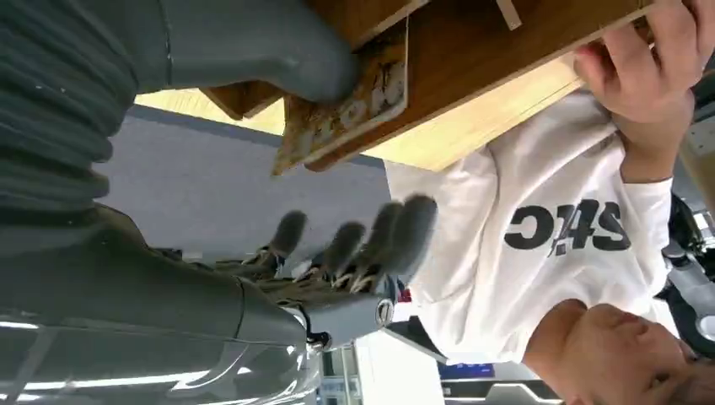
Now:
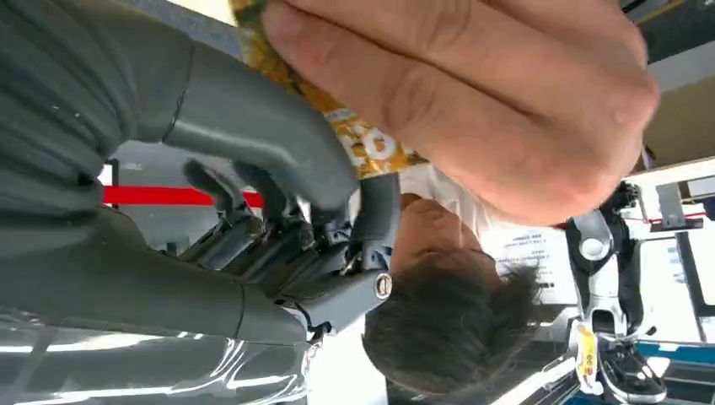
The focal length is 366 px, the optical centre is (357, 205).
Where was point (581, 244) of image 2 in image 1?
[698, 322]
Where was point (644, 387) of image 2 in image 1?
out of view
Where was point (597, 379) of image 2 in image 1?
out of view
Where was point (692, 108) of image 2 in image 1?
out of view
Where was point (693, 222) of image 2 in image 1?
out of view
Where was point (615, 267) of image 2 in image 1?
out of view
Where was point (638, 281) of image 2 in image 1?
out of view
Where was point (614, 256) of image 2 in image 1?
out of view
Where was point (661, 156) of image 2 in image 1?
out of view
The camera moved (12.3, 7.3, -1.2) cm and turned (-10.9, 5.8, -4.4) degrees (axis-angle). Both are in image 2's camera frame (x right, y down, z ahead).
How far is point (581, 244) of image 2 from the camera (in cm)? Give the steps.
Same point in image 1: (698, 322)
Lens distortion: small
Without the rotation = (698, 322) rotated by (10.9, -5.8, 4.4) degrees = (616, 264)
Parallax in x = 616 - 581 = 35 px
Pixels from centre = 616 - 357 = 259 px
Depth = (focal length * move right - pixels from centre * move ahead) / parallax = (366 * 12.3 - 259 * (-1.2)) / 35 = (4501.8 - (-310.8)) / 35 = 4812.6 / 35 = 137.5 cm
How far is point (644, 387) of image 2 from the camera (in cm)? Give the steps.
Same point in image 1: out of view, so can't triangulate
Depth by eye: about 144.1 cm
